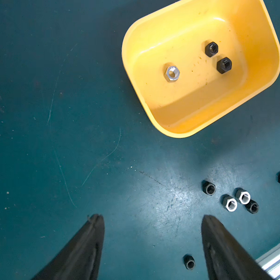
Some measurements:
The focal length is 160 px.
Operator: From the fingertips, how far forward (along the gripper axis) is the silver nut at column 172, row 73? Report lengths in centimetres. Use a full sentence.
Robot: The remaining forward travel before the fingers are even with the silver nut at column 172, row 73 is 23.7 cm.
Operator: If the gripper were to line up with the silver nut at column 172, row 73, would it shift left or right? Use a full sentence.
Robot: Relative to the gripper, the silver nut at column 172, row 73 is on the right.
